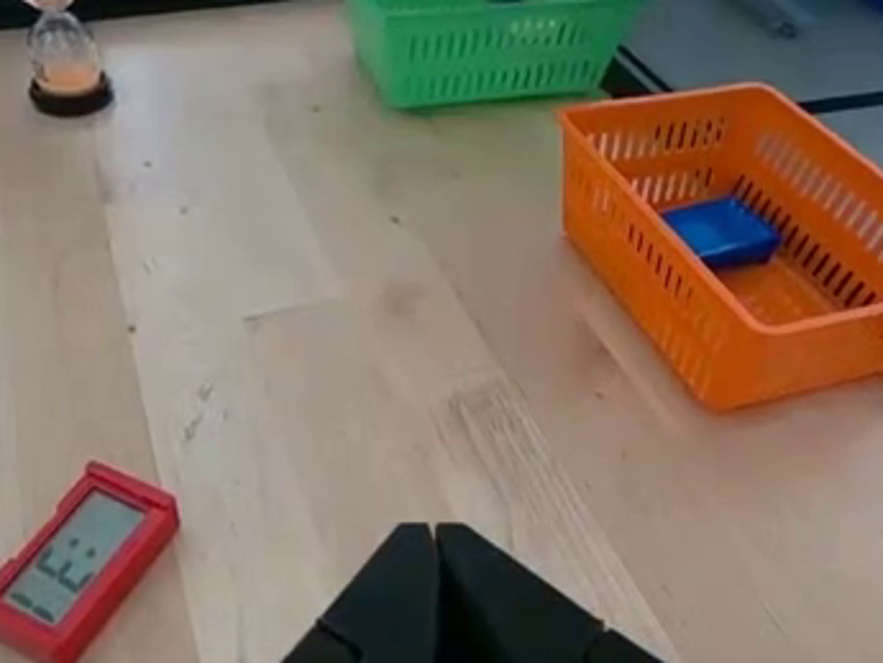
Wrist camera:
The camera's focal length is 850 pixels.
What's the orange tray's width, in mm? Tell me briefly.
152 millimetres wide.

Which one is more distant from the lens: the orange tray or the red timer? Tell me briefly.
the orange tray

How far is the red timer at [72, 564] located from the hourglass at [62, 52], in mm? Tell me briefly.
Around 316 millimetres.

